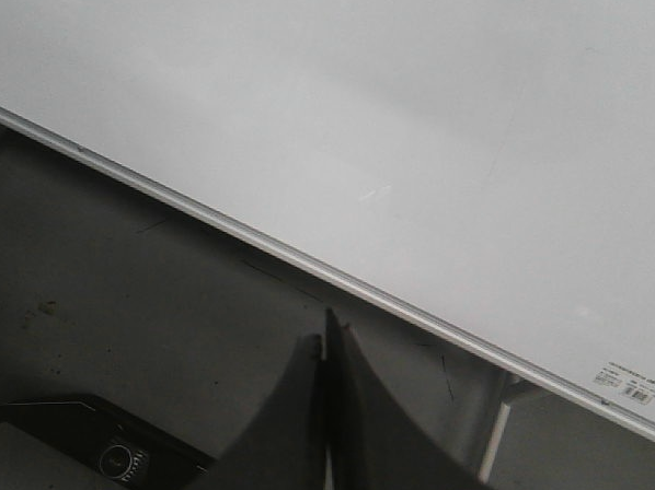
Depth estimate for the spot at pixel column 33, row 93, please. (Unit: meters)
It's roughly 0.502 m from the lens.
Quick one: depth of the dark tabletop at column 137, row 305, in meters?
Its depth is about 1.096 m.
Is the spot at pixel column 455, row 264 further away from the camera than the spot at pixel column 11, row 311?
nope
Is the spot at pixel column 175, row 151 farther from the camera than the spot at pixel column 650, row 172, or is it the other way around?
The more distant is the spot at pixel column 175, row 151.
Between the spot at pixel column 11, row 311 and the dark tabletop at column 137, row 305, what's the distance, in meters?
0.237 m or so.
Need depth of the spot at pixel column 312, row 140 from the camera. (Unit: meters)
Roughly 0.433 m from the viewpoint.
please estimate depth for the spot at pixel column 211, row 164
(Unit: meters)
Roughly 0.478 m from the viewpoint.
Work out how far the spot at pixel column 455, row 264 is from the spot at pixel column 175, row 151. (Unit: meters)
I get 0.266 m.
